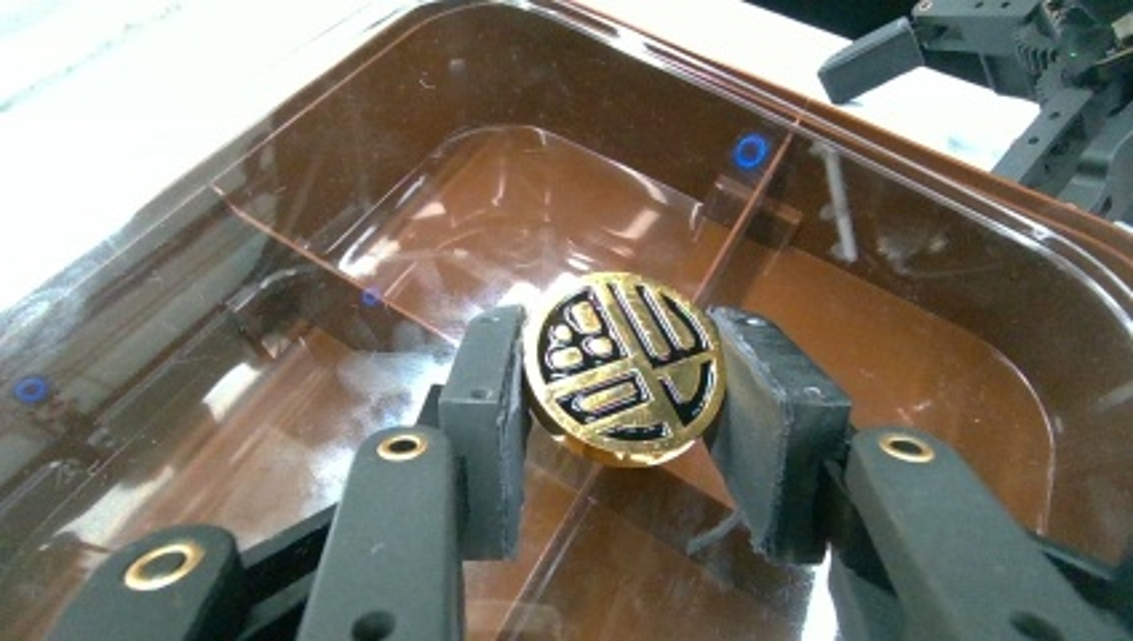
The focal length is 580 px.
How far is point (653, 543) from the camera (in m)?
0.166
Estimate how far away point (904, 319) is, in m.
0.209
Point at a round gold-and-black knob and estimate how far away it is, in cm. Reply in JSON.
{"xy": [623, 369], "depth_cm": 9.3}
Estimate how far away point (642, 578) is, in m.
0.162
